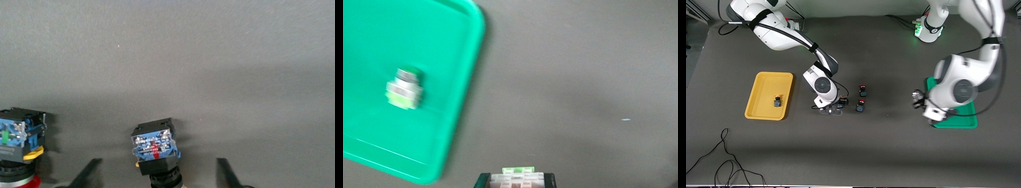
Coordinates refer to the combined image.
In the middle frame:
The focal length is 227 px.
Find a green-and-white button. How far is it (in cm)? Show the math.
Location: (404, 88)
Opposite edges: (403, 108), (405, 70)
Apparent span = √((405 - 403)² + (108 - 70)²) = 38 px
Actual span ≈ 6.1 cm
Distance from the camera = focal length × actual span / apparent span = 227 × 6.1 / 38 = 36.4 cm
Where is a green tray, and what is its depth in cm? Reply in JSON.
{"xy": [379, 19], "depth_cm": 33.8}
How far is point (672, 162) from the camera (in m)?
0.390
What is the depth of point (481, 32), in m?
0.310
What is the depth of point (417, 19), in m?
0.334
